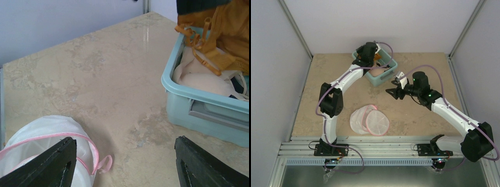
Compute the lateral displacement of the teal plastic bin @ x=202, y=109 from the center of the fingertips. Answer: 118 millimeters to the right
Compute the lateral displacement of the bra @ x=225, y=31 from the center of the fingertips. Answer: 208 millimeters to the right
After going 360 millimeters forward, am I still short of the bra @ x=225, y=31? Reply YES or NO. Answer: NO
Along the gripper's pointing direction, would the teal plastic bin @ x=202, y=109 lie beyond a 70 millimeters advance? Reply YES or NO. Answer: YES
